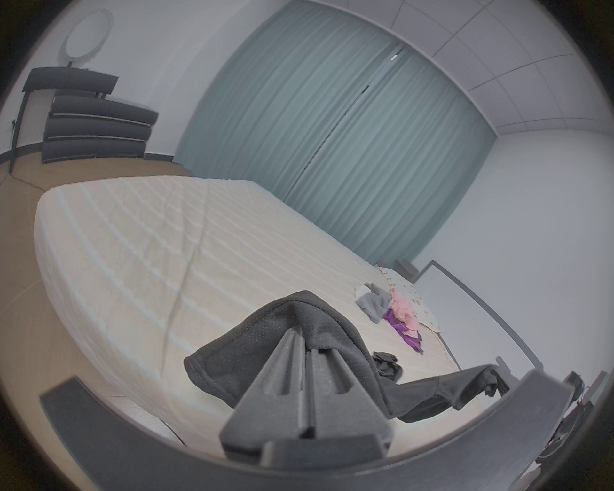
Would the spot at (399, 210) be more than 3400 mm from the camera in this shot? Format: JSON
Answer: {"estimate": false}
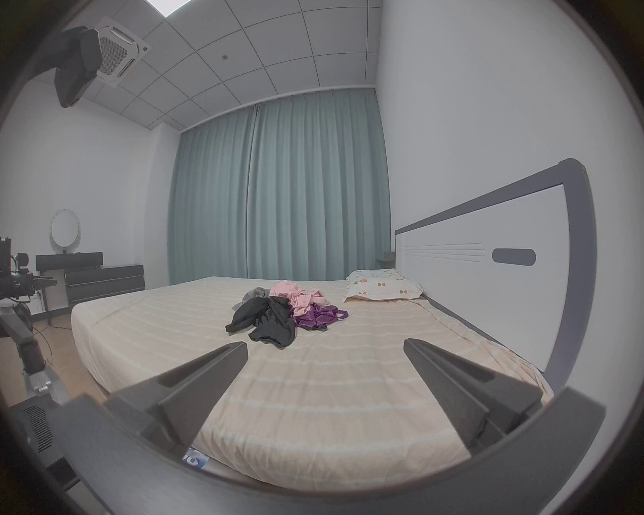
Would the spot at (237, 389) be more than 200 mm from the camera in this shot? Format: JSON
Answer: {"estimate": true}
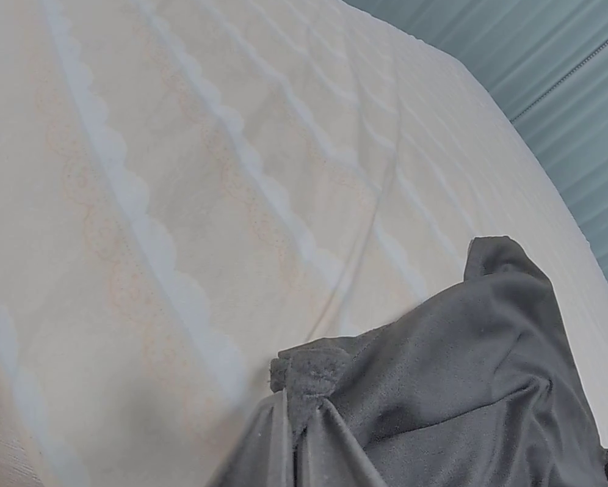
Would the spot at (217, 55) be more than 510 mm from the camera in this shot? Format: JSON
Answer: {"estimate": false}
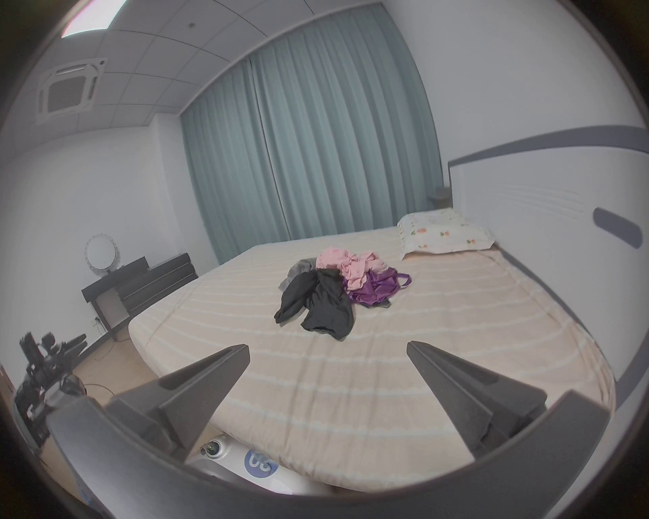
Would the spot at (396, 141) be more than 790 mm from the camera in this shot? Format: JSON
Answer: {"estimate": true}
